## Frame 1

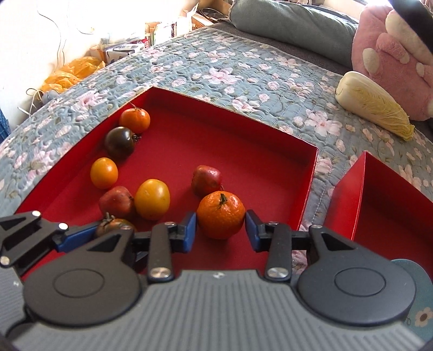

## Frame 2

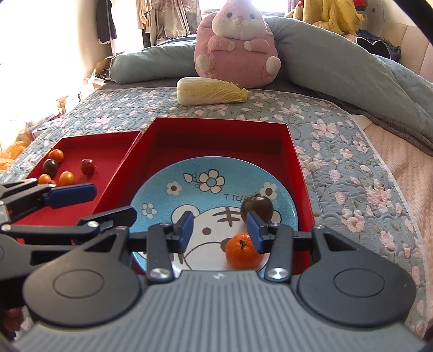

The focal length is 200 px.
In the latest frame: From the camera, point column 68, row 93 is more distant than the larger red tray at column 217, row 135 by 91.5 cm.
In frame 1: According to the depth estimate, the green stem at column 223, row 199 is 13.7 cm from the camera.
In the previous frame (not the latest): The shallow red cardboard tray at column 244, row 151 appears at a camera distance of 23.5 cm.
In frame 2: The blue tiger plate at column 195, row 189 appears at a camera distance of 29.1 cm.
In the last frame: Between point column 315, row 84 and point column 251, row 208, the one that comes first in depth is point column 251, row 208.
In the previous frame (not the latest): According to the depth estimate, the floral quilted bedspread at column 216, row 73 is 36.3 cm from the camera.
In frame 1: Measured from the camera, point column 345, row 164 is 24.1 cm away.
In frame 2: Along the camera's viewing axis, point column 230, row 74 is 61.4 cm out.
